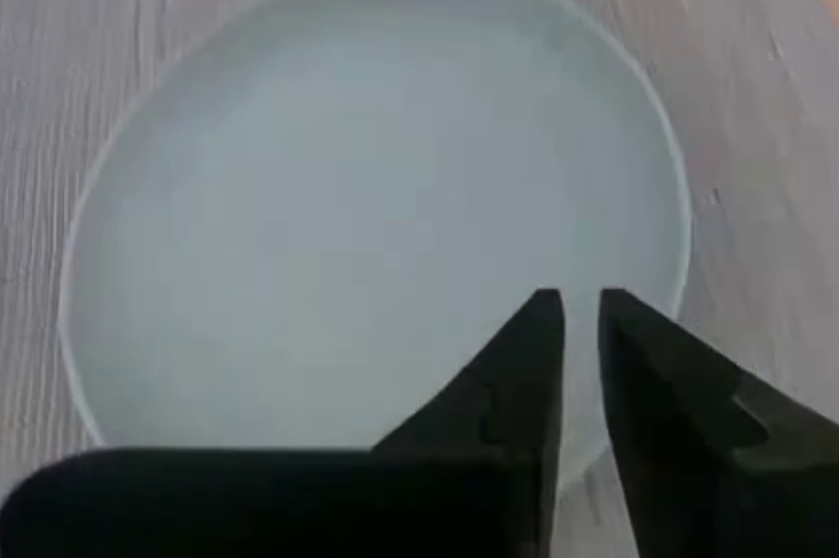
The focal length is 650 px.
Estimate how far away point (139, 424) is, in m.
0.204
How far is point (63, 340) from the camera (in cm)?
19.9
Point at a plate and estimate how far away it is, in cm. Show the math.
Location: (394, 159)
Endpoints: (86, 188), (688, 238)
Size in the image = sqrt((688 - 86)**2 + (238 - 188)**2) = 604 px
Physical size ~ 19.7 cm
Distance = focal length * physical size / size in the image = 650 * 19.7 / 604 = 21.2 cm
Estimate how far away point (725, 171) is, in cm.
21.9
